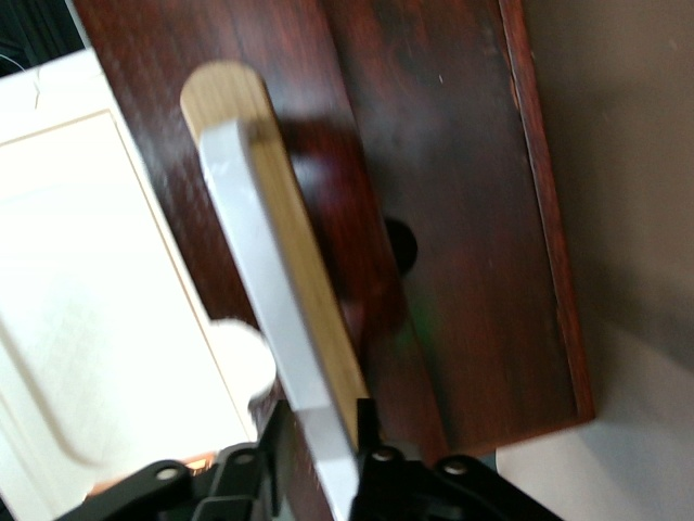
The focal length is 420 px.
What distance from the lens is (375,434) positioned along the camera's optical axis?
5.12 inches

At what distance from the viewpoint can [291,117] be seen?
0.15 meters

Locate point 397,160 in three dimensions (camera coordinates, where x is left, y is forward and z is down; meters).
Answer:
(-0.029, 0.256, -0.065)

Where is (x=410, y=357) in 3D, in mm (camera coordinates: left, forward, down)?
(-24, 171, 37)

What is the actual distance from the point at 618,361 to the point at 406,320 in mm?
158

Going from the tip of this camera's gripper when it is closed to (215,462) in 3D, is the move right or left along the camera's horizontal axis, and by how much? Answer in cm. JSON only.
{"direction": "left", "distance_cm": 2.6}

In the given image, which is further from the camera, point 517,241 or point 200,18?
point 517,241

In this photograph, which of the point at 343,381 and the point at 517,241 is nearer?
the point at 343,381

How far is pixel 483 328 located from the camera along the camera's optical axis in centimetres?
28.4

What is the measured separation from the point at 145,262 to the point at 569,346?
0.958 ft

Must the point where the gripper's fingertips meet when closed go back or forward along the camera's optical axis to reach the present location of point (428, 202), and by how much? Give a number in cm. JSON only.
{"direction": "forward", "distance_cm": 9.8}

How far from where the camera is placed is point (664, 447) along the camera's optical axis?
221mm

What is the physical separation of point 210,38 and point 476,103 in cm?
16.3

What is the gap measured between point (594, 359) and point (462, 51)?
0.692 feet

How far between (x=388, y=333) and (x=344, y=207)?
5.4 centimetres

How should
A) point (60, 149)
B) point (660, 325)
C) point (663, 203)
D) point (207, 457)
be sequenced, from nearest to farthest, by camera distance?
1. point (663, 203)
2. point (660, 325)
3. point (60, 149)
4. point (207, 457)

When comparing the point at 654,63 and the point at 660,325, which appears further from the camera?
the point at 660,325

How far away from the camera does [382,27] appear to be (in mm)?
236

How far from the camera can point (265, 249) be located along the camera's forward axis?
11.8cm

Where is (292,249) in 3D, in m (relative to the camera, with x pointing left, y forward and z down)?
(0.019, 0.136, -0.006)

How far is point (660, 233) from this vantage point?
0.17m

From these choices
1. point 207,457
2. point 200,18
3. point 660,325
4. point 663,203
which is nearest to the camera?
point 200,18

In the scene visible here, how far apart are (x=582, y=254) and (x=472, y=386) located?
0.12 m

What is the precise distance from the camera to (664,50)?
0.14 m

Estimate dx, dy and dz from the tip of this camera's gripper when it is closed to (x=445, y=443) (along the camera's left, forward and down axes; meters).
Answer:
(-0.053, 0.017, 0.024)

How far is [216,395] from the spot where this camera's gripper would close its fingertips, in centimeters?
16.8

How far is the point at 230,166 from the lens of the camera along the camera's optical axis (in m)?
0.12
